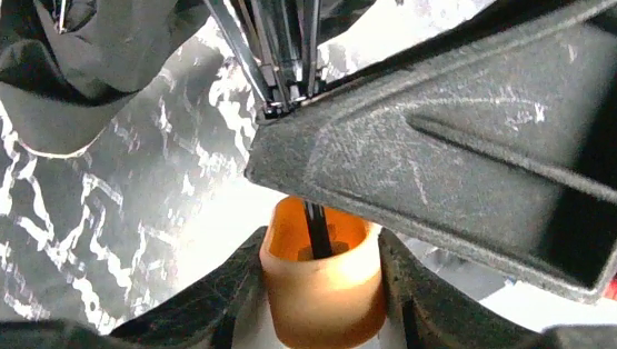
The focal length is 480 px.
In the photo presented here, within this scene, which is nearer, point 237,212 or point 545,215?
point 545,215

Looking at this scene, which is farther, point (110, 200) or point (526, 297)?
point (526, 297)

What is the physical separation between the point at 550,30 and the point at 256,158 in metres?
0.066

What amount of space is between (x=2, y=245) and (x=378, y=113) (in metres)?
0.458

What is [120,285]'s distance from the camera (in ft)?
1.555

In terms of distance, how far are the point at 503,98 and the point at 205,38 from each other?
0.430 meters

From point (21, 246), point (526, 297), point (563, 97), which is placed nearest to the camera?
point (563, 97)

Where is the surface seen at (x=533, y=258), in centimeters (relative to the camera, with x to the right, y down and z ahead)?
(5.2, 1.9, 10.7)

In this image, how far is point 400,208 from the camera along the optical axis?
0.353ft

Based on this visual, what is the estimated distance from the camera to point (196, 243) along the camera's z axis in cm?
49.2

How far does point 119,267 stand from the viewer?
1.552ft

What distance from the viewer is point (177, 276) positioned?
48.8cm

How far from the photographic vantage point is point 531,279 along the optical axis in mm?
103

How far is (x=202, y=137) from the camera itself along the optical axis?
490mm

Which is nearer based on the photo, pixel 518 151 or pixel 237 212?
pixel 518 151

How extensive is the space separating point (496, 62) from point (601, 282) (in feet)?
0.171

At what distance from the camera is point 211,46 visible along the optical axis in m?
0.490

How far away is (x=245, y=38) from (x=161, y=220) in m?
0.412

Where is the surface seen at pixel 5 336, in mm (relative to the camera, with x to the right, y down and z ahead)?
(-21, 11, 34)

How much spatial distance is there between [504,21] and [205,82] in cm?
41.1

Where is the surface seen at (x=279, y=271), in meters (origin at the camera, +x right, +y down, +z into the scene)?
(-0.006, 0.021, 0.106)

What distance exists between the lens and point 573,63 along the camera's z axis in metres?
0.099

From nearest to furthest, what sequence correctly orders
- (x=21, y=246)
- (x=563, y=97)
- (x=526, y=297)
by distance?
1. (x=563, y=97)
2. (x=21, y=246)
3. (x=526, y=297)
